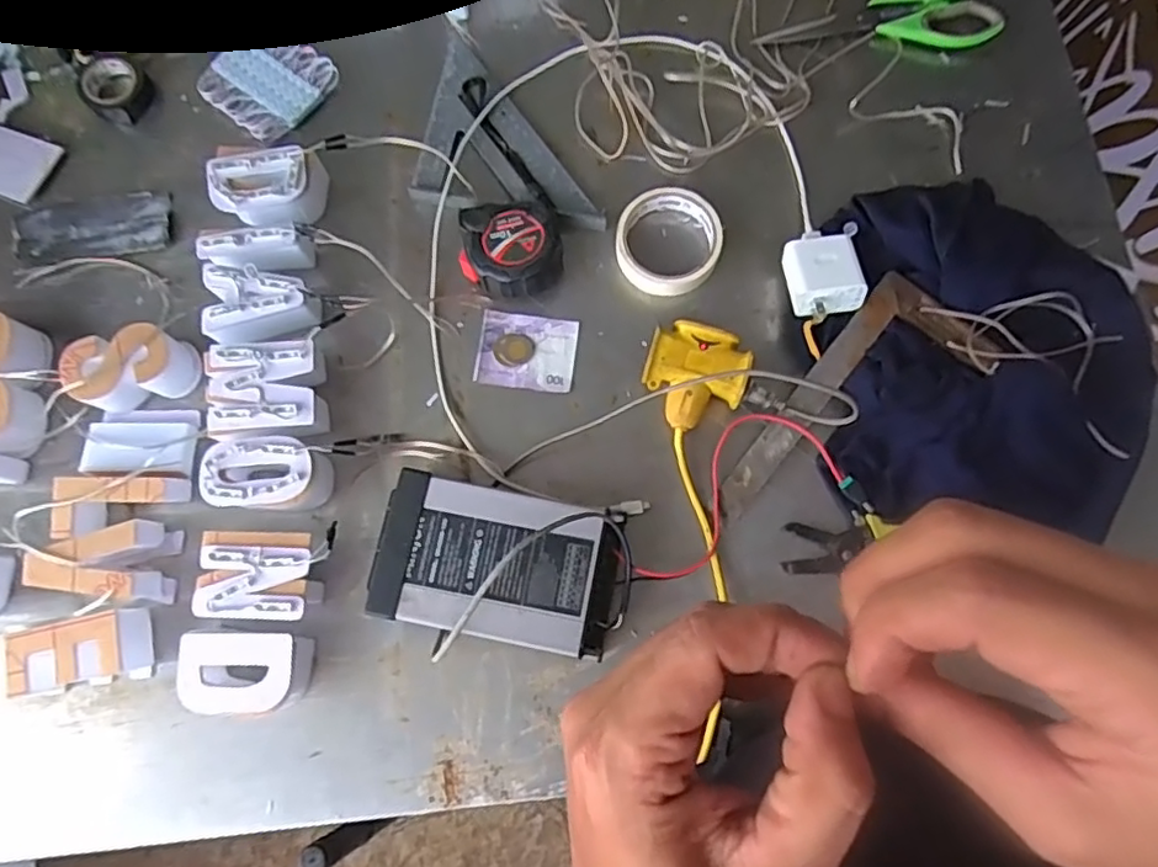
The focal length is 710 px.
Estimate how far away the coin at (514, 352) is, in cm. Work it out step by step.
Opposite edges: (492, 350), (536, 350)
Real size ≈ 3.8 cm
Size in pixels = 536 - 492 = 44 px
Depth = focal length * real size / size in pixels = 710 * 3.8 / 44 = 61.3 cm
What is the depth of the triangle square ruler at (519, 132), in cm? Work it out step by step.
Opposite edges: (449, 34), (604, 230)
Real size ≈ 22.7 cm
Size in pixels = sqrt((604 - 449)^2 + (230 - 34)^2) = 250 px
Depth = focal length * real size / size in pixels = 710 * 22.7 / 250 = 64.5 cm
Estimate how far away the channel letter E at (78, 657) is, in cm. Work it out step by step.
Opposite edges: (3, 662), (153, 640)
Real size ≈ 11.4 cm
Size in pixels = sqrt((153 - 3)^2 + (662 - 640)^2) = 152 px
Depth = focal length * real size / size in pixels = 710 * 11.4 / 152 = 53.2 cm
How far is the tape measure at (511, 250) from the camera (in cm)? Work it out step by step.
Opposite edges: (458, 256), (563, 255)
Real size ≈ 9.0 cm
Size in pixels = sqrt((563 - 458)^2 + (256 - 255)^2) = 105 px
Depth = focal length * real size / size in pixels = 710 * 9.0 / 105 = 60.9 cm
